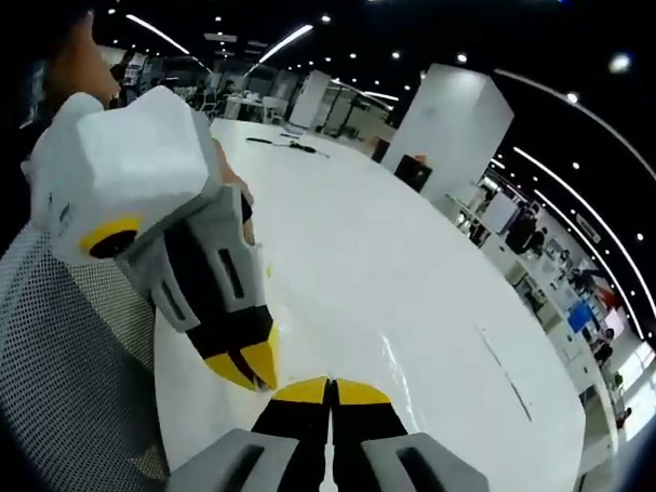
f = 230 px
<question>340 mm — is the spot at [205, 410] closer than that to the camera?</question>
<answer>Yes.</answer>
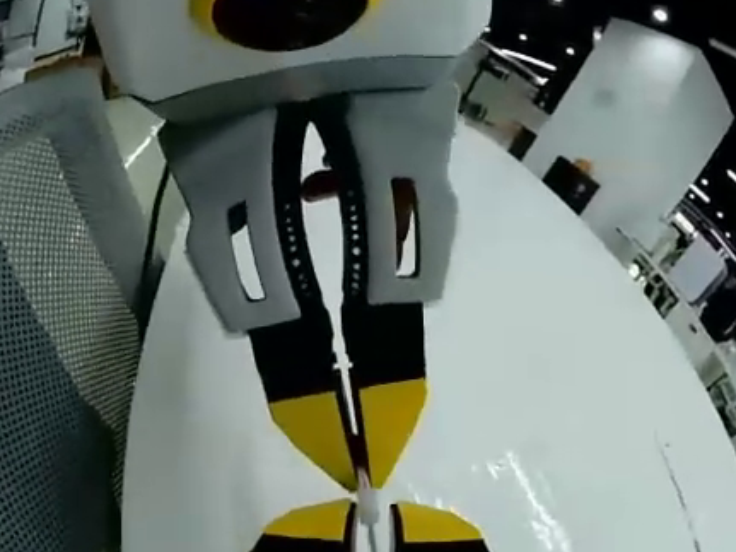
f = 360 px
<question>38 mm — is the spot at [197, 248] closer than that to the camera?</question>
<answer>No.</answer>
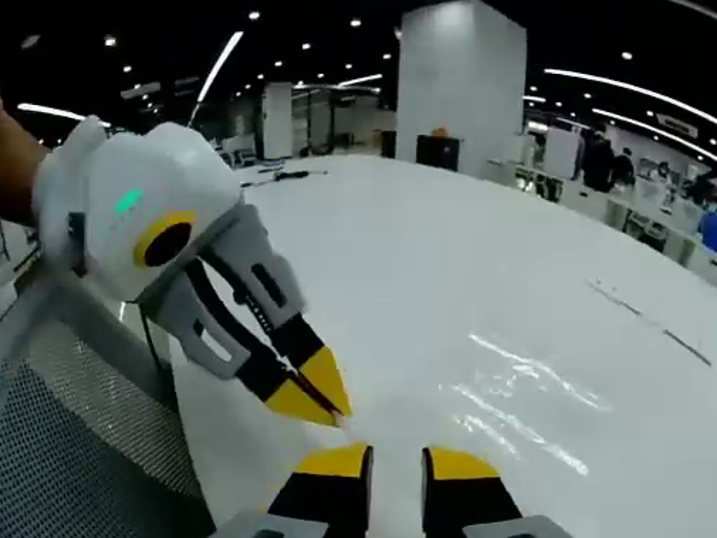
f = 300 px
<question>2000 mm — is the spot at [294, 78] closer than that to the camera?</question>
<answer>No.</answer>
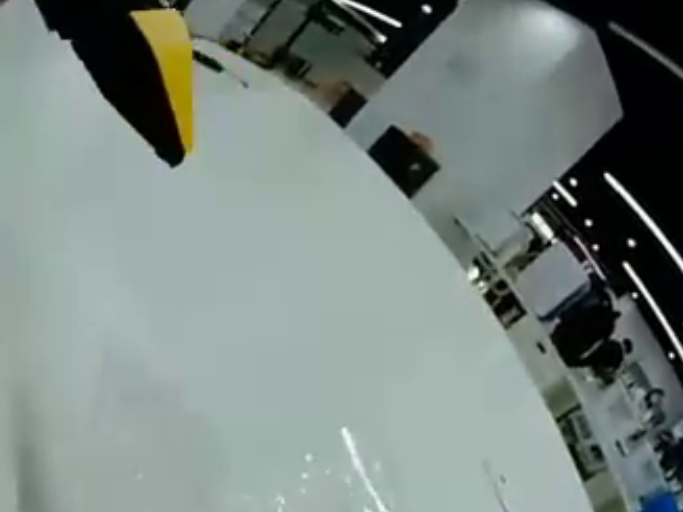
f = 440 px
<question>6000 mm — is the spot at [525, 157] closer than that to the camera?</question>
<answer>Yes.</answer>
